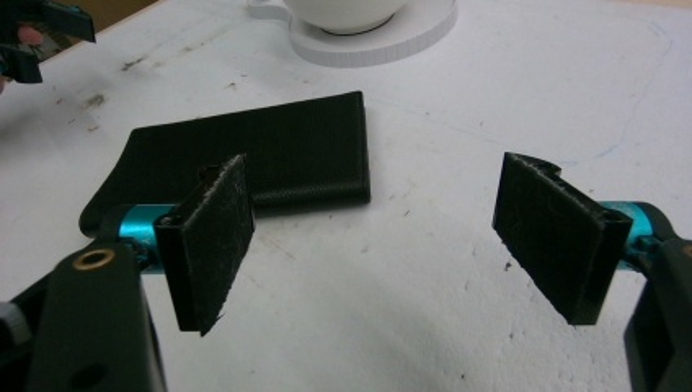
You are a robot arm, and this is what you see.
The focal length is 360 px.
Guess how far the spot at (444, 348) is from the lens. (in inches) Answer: 6.0 inches
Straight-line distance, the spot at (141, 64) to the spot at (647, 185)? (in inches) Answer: 18.6 inches
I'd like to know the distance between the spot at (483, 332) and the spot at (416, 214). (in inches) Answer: 2.8 inches
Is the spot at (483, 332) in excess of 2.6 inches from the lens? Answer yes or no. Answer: yes
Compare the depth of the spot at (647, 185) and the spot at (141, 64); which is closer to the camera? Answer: the spot at (647, 185)
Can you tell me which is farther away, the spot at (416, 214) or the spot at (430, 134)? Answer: the spot at (430, 134)
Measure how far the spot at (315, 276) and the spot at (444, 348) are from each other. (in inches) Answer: 2.8 inches
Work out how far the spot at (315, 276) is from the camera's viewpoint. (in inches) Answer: 7.4 inches
